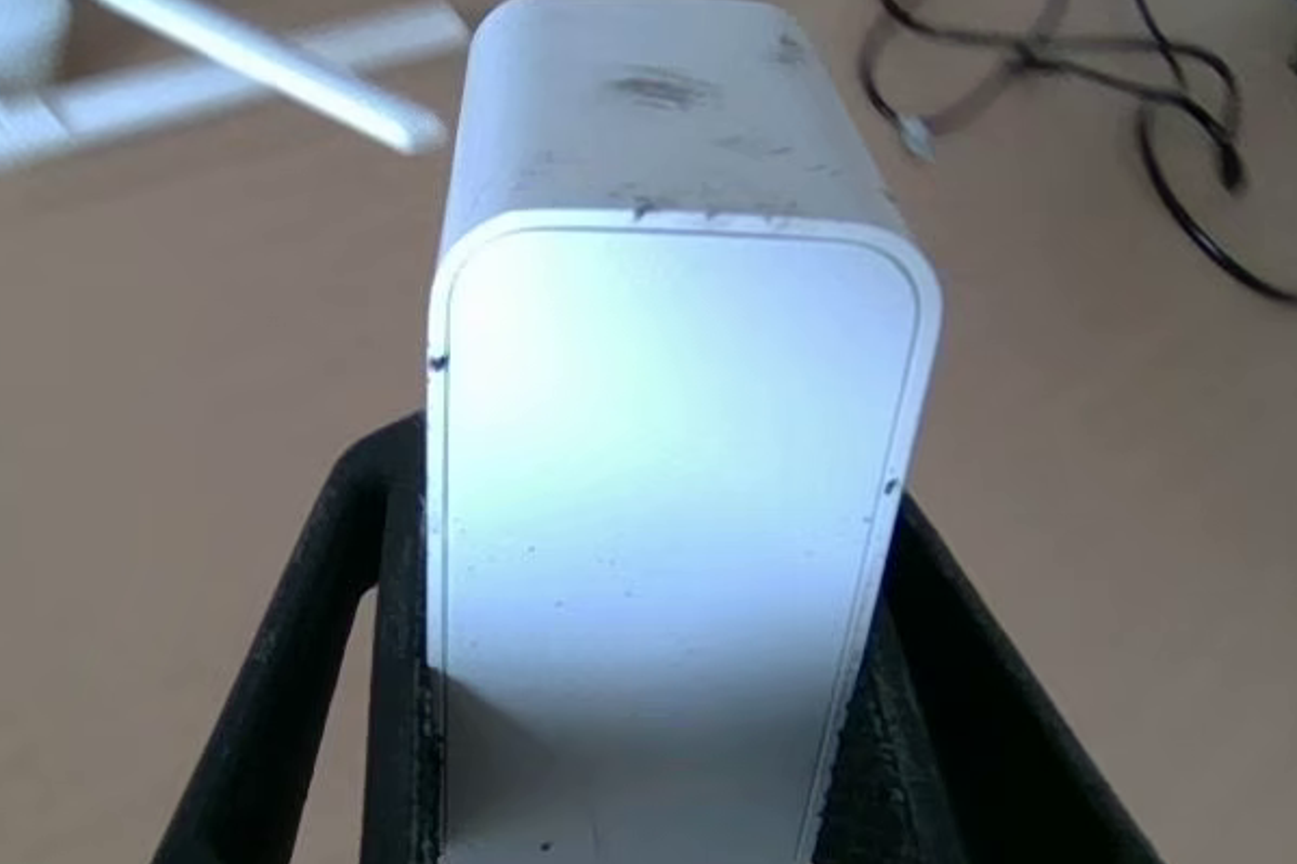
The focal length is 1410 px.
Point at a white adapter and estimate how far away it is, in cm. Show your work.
Location: (683, 308)
Edge pixels: (430, 442), (908, 463)
Apparent size = √((908 - 430)² + (463 - 442)²) = 478 px
Actual size ≈ 3.2 cm
Depth = focal length · actual size / apparent size = 1410 · 3.2 / 478 = 9.4 cm
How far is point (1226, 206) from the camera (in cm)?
68.5
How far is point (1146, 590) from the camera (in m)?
0.526
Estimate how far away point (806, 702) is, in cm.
10.4
